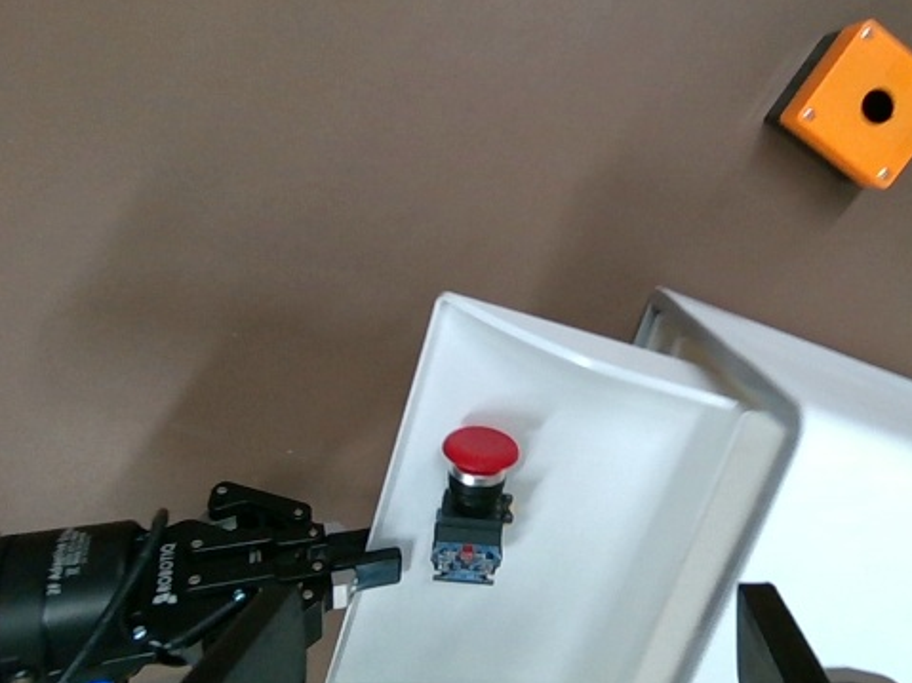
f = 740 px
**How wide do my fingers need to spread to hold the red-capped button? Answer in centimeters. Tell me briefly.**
About 3.8 centimeters across.

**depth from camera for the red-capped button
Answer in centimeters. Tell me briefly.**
Estimated at 37.7 centimeters.

